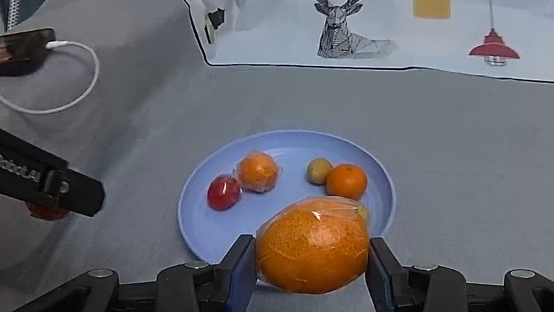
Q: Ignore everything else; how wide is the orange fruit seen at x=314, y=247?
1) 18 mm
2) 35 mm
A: 2
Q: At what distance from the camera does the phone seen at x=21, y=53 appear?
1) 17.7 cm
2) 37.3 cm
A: 2
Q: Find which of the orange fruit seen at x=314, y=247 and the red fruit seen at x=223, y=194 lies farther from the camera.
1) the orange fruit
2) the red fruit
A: 2
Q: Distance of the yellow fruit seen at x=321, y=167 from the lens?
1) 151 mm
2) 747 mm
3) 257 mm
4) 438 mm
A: 4
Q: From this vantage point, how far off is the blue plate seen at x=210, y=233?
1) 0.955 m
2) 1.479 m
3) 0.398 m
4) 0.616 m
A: 3
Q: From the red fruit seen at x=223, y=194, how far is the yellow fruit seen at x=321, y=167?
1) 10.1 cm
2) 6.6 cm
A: 1
